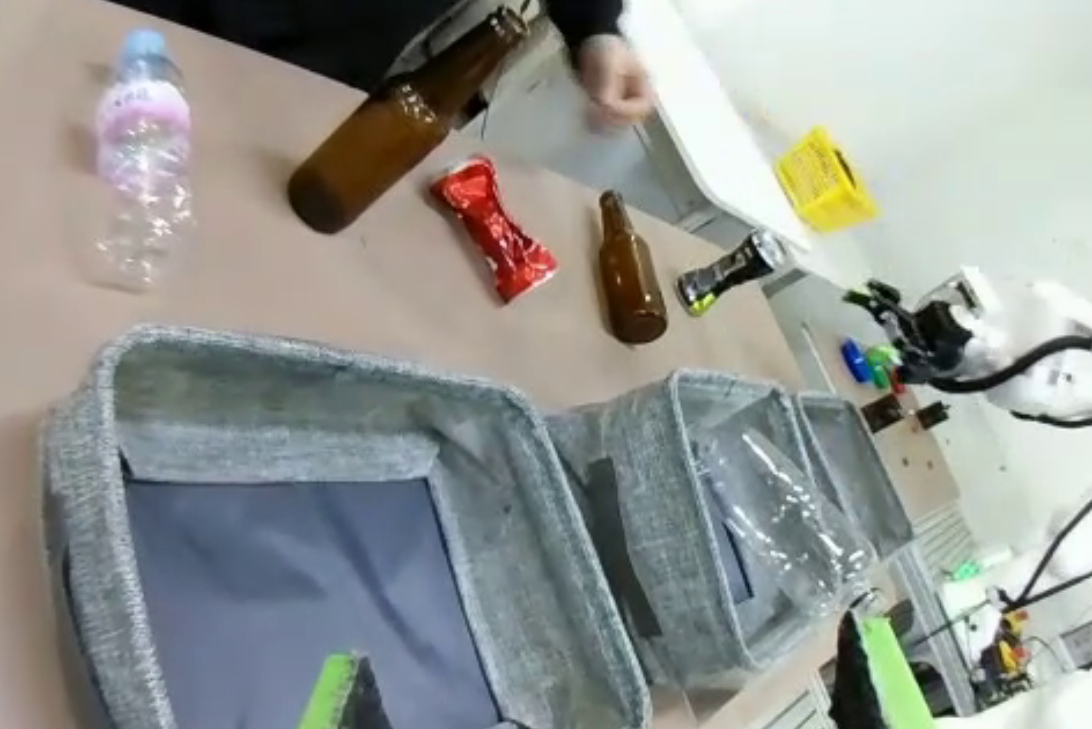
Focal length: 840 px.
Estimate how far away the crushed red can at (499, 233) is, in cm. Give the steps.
Real size ≈ 11.5 cm
Edge pixels: (456, 167), (533, 286)
Size in the image = √((533 − 456)² + (286 − 167)²) = 142 px
Depth = focal length × real size / size in the image = 840 × 11.5 / 142 = 68.0 cm
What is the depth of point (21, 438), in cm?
31.4
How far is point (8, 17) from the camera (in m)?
0.379
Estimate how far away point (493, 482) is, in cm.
51.0
